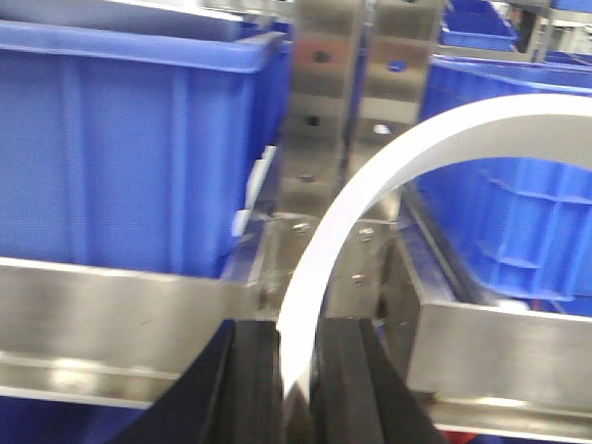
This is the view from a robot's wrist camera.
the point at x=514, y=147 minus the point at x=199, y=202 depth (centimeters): -19.2
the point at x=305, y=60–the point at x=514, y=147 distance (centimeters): 25.0
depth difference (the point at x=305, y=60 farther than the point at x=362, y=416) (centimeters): 30.0
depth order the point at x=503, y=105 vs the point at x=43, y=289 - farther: point at x=43, y=289
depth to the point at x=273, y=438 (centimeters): 7.9
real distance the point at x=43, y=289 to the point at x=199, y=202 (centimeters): 11.5
